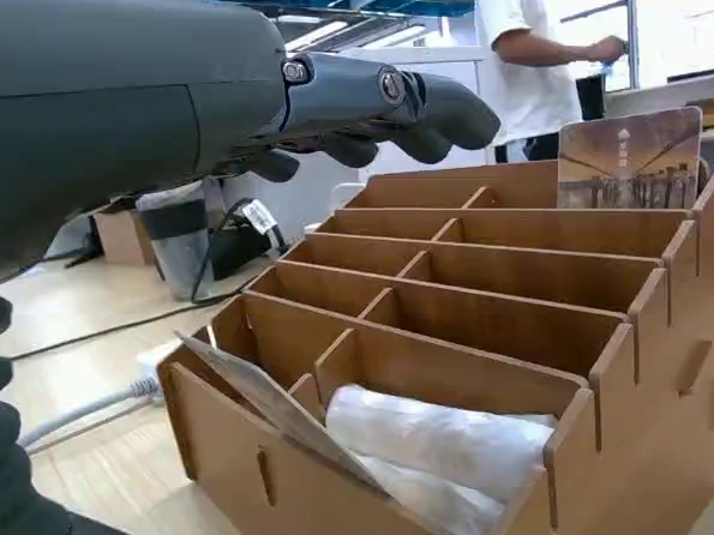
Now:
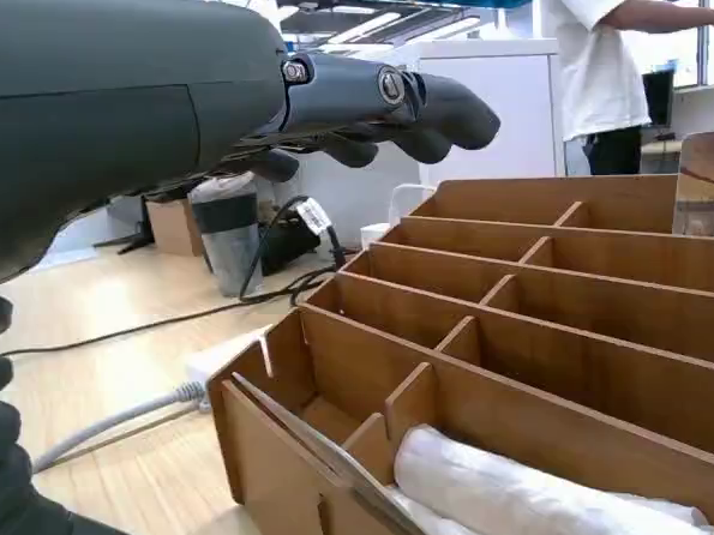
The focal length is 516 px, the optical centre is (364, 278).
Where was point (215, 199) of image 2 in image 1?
[163, 206]
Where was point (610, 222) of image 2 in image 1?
[509, 202]
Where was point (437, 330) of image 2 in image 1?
[361, 302]
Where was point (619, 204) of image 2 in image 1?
[515, 187]
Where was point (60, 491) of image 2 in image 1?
hidden
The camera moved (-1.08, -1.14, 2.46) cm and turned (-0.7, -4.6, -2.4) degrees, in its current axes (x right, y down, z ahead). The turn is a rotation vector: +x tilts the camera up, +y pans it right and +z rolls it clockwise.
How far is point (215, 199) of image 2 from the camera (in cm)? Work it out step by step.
In image 1: (163, 206)
Lens distortion: small
With the camera's turn undone = (163, 206) rotated by (0.7, 4.6, 2.4) degrees = (212, 194)
Parallax in y = 194 - 199 = -5 px, too small to triangulate
Estimated depth ≈ 62.9 cm
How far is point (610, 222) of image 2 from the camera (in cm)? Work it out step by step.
In image 1: (509, 202)
Lens distortion: small
With the camera's turn undone = (509, 202) rotated by (0.7, 4.6, 2.4) degrees = (558, 201)
Parallax in x = 558 - 610 = -52 px
Pixels from centre = 558 - 364 = 194 px
Depth = (focal length · move right - pixels from centre · move ahead) / parallax = (516 · (-1.08) - 194 · 2.46) / (-52) = (-557.28 - 477.24) / (-52) = -1034.52 / (-52) = 19.9 cm
